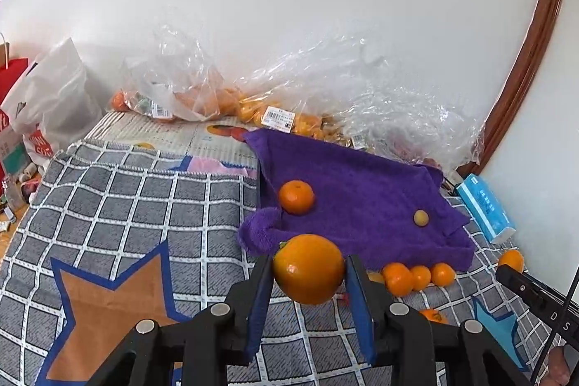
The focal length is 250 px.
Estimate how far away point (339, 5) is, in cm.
39.4
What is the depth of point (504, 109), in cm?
56.7
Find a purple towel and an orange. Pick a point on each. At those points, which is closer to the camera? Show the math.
Purple towel: at (369, 197), depth ≈ 38.6 cm
Orange: at (309, 266), depth ≈ 10.6 cm
Compare the depths: 10.6 < 38.6
Answer: orange
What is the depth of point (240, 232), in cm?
23.2
